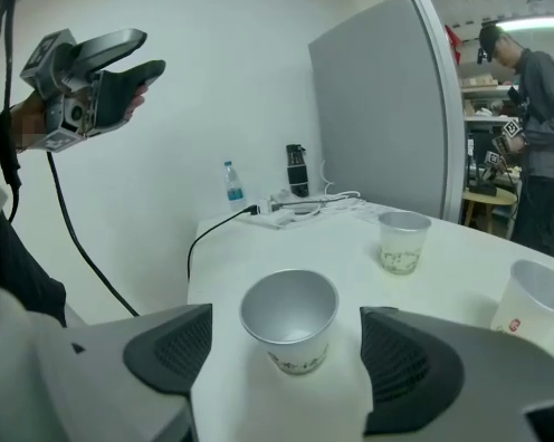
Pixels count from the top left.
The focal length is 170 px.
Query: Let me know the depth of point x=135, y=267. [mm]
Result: 653
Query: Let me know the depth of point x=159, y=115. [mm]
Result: 553
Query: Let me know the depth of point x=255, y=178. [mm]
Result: 762
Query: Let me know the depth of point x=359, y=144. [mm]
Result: 590
